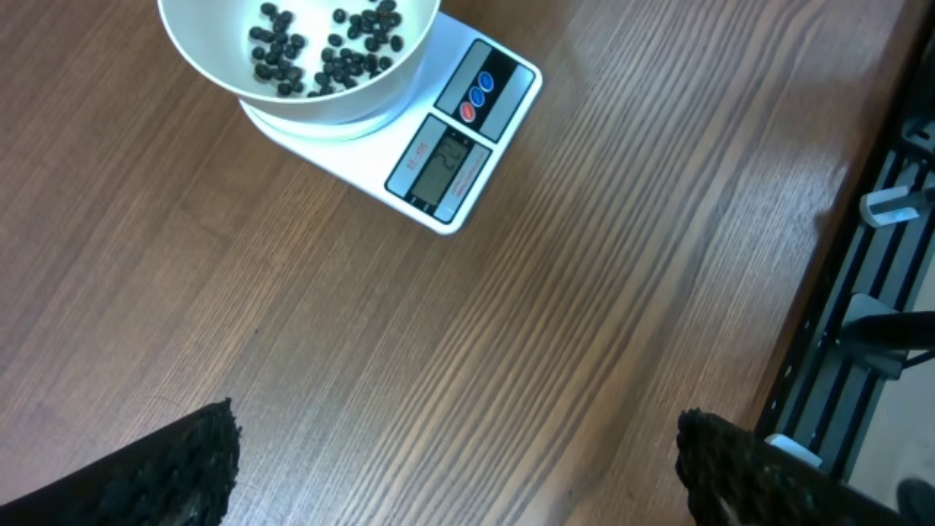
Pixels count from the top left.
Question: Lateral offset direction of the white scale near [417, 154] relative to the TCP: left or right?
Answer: left

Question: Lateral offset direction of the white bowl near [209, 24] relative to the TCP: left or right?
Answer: left

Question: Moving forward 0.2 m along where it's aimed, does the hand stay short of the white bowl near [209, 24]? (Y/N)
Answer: Y

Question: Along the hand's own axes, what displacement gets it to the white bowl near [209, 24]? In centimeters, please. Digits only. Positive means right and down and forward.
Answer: -16.6, -7.8, 26.7

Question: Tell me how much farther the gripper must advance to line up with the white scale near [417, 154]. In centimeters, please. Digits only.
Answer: 27.4

